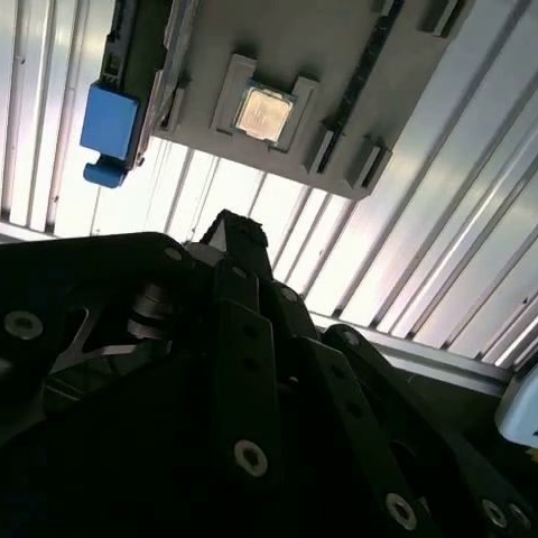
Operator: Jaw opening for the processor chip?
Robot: The span of the processor chip from edge to edge is 3.5 cm.
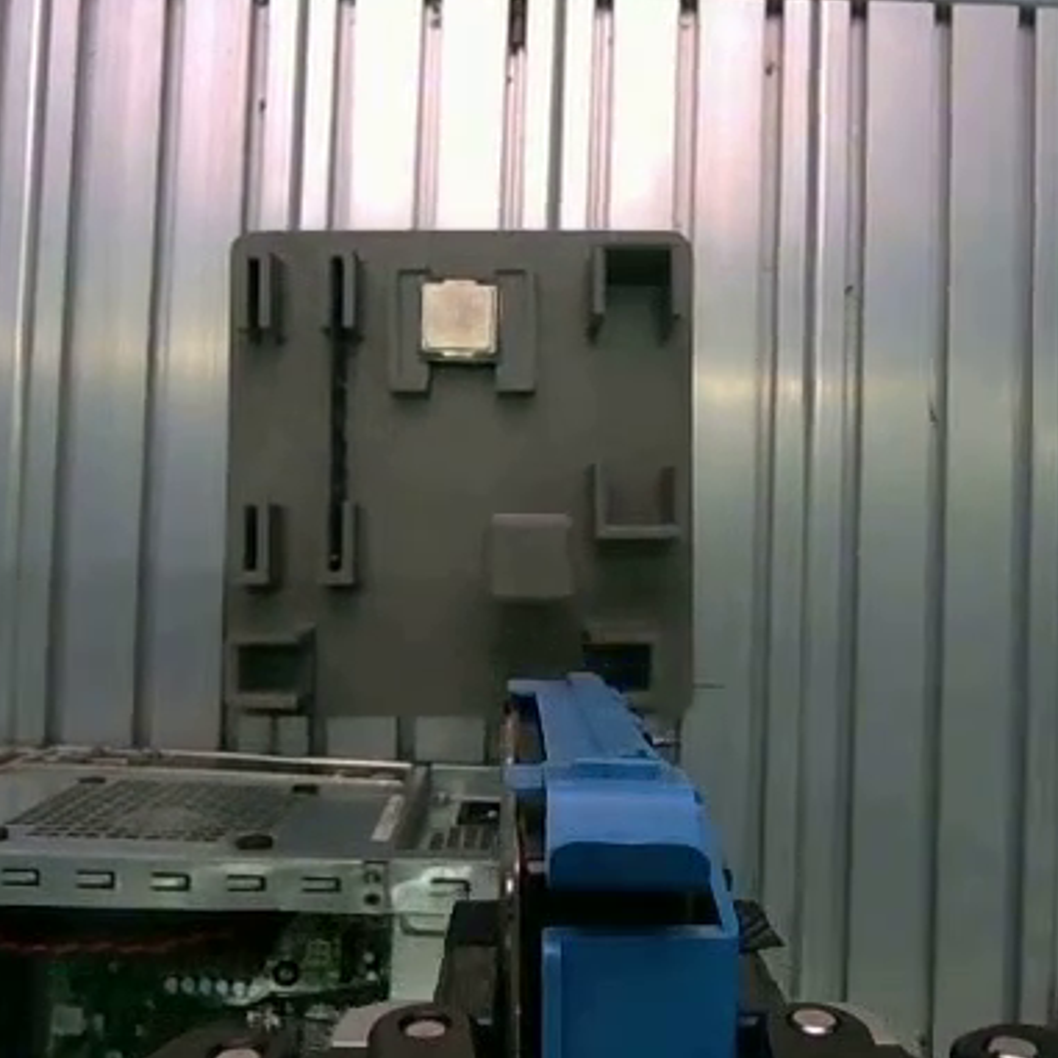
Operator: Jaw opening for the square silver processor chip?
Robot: The span of the square silver processor chip from edge to edge is 3.4 cm.
